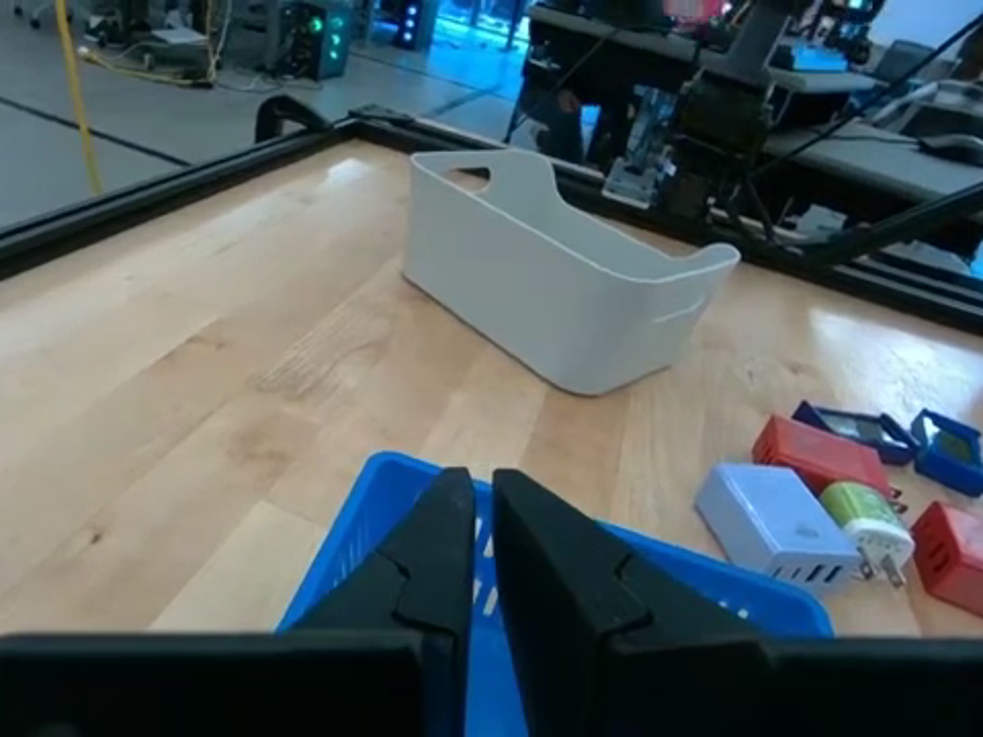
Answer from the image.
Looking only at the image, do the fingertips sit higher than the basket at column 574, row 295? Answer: No
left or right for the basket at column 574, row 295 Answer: Right
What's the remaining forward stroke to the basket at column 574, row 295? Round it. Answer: 27 cm
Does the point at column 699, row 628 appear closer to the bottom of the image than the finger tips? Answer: Yes
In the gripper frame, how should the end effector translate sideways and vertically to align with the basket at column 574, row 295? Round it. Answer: Right 8 cm and down 3 cm
